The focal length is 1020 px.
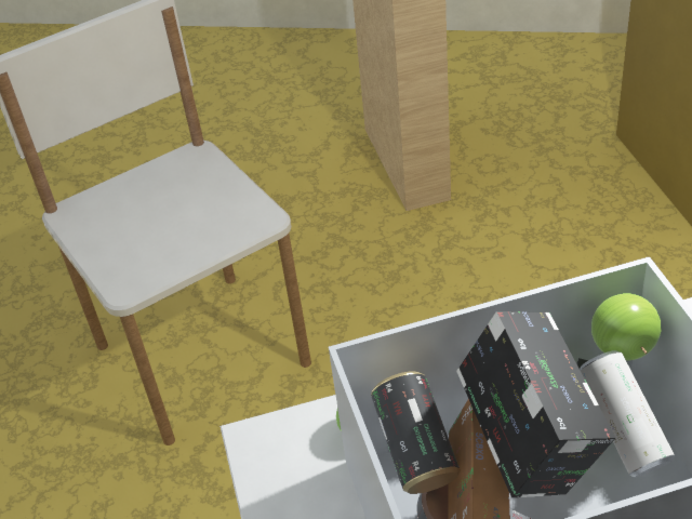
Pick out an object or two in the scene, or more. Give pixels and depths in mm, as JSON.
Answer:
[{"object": "box", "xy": [533, 404], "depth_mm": 1010}, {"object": "can", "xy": [627, 414], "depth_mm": 1115}]

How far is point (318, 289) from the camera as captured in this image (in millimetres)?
2697

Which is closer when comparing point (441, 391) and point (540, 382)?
point (540, 382)

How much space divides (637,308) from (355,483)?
40.4 centimetres

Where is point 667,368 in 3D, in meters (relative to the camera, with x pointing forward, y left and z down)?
(1.230, -0.389, 0.131)

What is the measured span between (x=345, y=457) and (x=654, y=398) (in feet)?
1.311

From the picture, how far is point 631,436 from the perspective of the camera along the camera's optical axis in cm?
110.8

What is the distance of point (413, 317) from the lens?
259.0cm

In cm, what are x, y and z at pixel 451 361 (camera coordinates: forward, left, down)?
(122.5, -12.7, 12.3)

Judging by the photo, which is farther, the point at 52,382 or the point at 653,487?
the point at 52,382

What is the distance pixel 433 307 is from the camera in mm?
2609

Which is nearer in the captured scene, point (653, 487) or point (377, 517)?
point (377, 517)

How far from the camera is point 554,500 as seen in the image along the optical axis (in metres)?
1.234

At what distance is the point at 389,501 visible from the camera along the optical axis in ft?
3.280

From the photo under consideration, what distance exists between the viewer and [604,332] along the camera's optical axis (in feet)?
3.827

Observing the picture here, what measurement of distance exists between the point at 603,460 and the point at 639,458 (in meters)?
0.172

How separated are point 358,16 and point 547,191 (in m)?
0.731

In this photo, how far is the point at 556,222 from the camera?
2.805m
